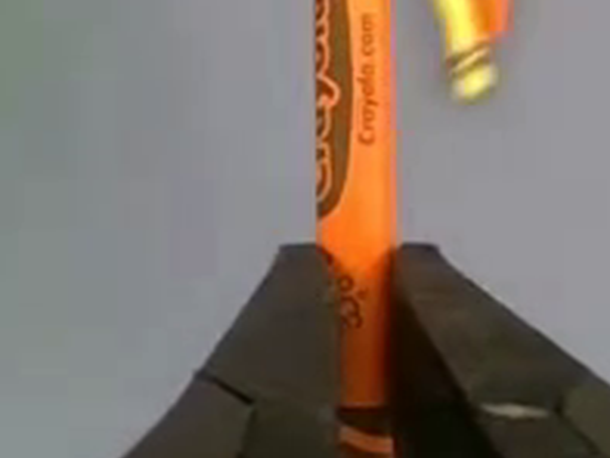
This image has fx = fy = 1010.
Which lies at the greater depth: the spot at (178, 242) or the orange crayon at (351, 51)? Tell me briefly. The spot at (178, 242) is the more distant one.
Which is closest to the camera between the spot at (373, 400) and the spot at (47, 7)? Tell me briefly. The spot at (373, 400) is closer.
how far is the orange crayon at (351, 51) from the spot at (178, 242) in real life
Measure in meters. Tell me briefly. It comes to 0.162 m.
